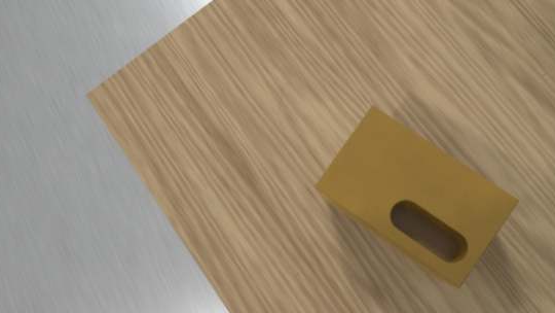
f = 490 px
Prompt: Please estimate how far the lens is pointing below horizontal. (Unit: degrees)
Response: 74

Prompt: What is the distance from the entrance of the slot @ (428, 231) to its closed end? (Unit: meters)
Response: 0.022

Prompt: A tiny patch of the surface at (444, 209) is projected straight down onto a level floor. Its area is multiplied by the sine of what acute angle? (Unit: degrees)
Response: 90

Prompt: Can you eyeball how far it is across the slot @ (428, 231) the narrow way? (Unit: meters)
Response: 0.015

